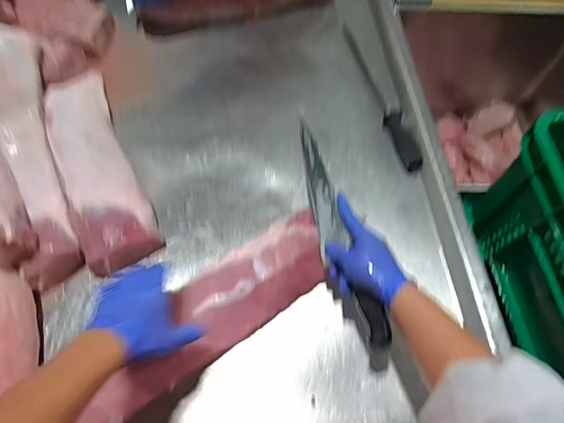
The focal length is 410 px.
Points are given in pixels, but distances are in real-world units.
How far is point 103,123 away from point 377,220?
0.529 meters

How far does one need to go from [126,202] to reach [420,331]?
0.472 m

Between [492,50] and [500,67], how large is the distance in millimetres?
70

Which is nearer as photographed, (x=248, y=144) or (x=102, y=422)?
(x=102, y=422)

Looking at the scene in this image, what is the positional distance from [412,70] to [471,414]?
0.656 m

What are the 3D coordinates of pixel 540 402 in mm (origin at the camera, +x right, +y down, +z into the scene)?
(221, 164, 348)

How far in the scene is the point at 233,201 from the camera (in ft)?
2.350

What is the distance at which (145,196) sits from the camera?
698mm

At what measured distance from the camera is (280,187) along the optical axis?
0.728 m

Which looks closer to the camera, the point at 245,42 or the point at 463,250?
the point at 463,250

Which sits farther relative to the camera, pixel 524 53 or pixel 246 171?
pixel 524 53

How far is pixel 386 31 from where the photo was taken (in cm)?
89.0

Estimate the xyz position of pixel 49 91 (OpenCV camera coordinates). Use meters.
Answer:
(-0.442, -0.229, 0.773)

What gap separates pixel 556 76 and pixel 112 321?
1.491 meters

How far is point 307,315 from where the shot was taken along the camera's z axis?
0.632 meters

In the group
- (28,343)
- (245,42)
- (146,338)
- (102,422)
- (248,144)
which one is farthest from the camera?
(245,42)

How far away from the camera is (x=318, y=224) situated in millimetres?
590

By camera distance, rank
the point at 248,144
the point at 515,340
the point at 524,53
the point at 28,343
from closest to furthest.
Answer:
the point at 28,343 < the point at 515,340 < the point at 248,144 < the point at 524,53

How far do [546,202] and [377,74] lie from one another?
43.5 cm

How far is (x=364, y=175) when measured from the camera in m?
0.731

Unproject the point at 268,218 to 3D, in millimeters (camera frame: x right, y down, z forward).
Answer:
(-23, 12, 698)

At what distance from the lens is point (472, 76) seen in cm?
152.7

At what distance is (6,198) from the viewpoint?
610 mm
